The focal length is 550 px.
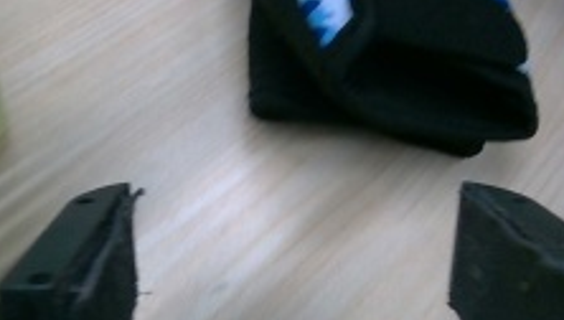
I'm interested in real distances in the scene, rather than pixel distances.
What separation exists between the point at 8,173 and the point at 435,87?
0.373ft

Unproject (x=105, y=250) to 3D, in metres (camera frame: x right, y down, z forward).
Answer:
(-0.025, 0.013, 0.078)

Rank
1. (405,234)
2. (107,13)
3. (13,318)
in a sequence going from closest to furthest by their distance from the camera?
(13,318)
(405,234)
(107,13)

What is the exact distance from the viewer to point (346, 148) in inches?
6.28

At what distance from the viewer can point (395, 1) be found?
0.457 feet

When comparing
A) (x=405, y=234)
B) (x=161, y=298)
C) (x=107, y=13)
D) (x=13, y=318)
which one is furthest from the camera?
(x=107, y=13)

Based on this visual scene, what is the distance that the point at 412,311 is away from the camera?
13.6cm

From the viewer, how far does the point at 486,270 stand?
0.088 m

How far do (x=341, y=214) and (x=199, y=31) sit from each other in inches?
2.92

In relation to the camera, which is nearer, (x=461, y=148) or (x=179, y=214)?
(x=179, y=214)

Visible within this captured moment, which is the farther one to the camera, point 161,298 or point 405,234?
point 405,234

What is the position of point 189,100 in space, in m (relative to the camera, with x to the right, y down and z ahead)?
(-0.027, -0.017, 0.158)

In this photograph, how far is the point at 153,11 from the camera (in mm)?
175

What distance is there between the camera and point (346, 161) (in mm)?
157

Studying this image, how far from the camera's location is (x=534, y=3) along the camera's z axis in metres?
0.214

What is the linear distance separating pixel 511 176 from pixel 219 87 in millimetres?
90

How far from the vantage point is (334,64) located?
0.135 metres

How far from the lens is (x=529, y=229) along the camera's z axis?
81 mm

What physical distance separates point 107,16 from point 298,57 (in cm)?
6.3

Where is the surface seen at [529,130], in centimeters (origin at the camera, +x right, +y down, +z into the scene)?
(6.5, -0.8, 15.0)

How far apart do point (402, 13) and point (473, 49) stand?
0.068 feet
